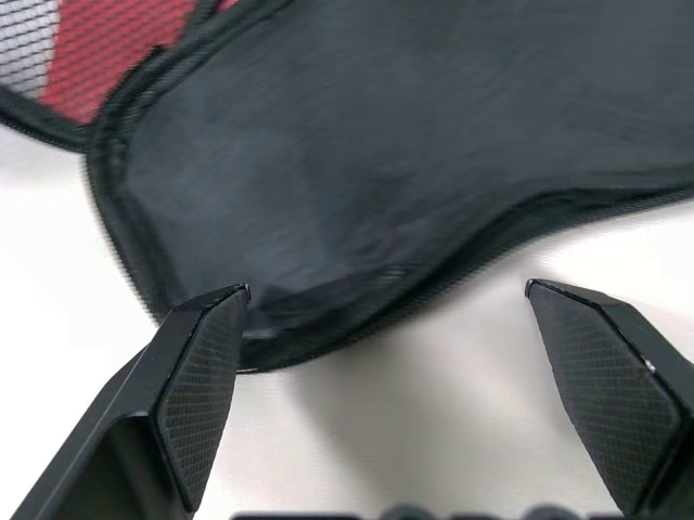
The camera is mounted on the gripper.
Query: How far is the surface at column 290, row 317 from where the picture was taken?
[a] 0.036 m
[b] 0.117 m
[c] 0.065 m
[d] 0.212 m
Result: [b] 0.117 m
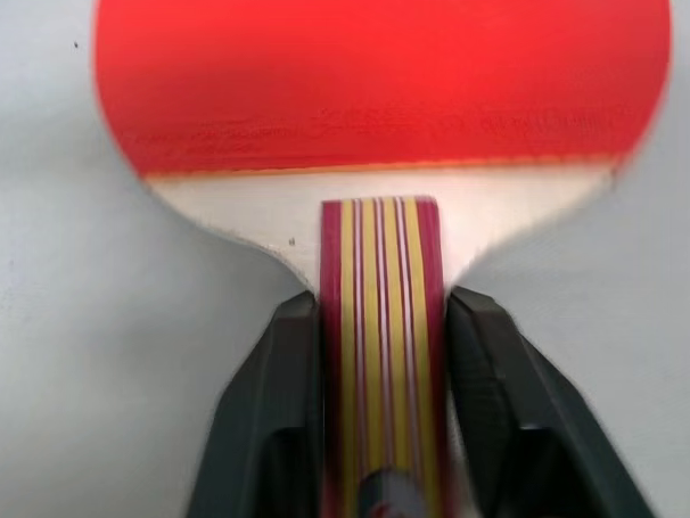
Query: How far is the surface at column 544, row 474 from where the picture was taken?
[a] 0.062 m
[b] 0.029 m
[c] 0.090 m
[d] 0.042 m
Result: [a] 0.062 m
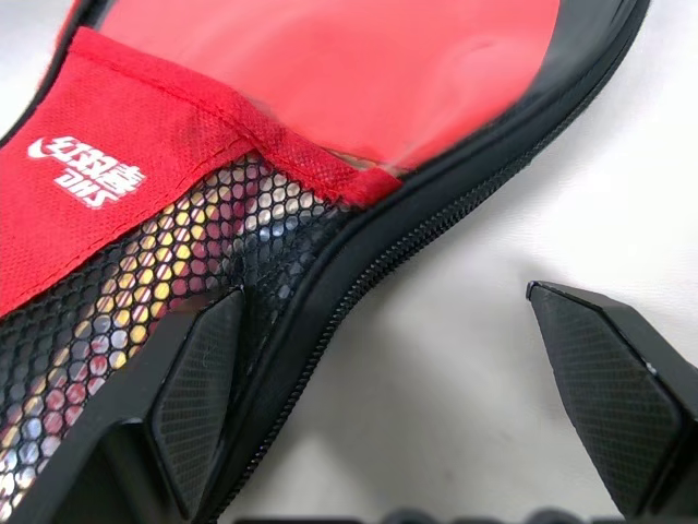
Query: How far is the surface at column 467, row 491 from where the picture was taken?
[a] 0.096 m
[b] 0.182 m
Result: [a] 0.096 m
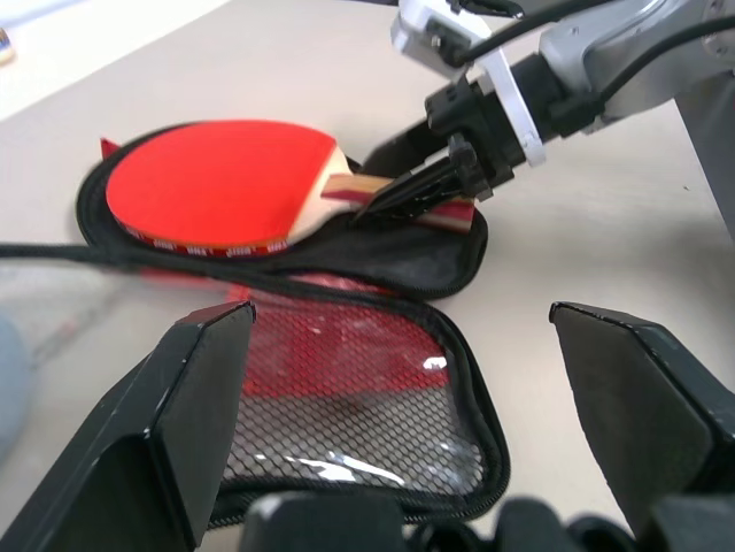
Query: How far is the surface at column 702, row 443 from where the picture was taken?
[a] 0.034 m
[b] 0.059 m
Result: [b] 0.059 m
